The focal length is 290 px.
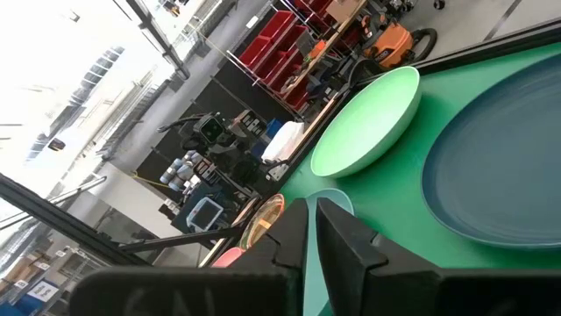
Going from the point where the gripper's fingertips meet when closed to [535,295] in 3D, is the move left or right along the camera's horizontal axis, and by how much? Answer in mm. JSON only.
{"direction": "right", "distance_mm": 21}

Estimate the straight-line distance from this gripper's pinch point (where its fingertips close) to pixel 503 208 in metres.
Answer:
0.214

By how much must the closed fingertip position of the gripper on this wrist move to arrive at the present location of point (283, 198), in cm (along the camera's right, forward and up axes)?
(-0.5, 55.1, -7.0)

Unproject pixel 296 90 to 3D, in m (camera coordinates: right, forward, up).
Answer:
(0.200, 3.631, 0.881)

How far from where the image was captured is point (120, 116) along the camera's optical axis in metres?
4.057

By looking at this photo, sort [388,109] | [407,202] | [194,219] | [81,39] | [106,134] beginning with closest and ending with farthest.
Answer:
[407,202]
[388,109]
[194,219]
[81,39]
[106,134]

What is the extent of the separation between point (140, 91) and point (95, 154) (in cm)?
109.1

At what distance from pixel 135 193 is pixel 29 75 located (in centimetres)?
190.6

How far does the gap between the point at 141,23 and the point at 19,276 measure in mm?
3179

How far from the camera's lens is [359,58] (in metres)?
3.151

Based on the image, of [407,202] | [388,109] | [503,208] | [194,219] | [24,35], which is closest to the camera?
[503,208]

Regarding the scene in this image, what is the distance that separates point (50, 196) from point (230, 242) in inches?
173.35

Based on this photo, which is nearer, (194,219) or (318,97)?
(194,219)

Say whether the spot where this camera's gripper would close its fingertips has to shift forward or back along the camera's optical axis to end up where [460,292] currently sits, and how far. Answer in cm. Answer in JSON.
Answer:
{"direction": "back", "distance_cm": 7.4}

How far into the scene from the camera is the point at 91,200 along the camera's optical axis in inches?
162.78

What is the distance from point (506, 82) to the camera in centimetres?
28.7

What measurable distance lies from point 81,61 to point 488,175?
14.399 ft

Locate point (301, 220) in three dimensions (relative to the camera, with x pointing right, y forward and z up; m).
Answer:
(0.006, 0.083, -0.018)

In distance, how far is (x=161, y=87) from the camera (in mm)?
4119

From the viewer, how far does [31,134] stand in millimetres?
3525

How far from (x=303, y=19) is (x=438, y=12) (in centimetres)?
154.8

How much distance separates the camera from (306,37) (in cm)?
355.6

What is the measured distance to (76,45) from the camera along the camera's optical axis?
3363mm

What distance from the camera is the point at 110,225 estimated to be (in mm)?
4161

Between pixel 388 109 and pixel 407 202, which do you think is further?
pixel 388 109

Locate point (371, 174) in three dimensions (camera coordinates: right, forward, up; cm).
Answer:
(14.0, 44.1, -2.2)

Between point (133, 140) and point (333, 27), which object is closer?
point (333, 27)
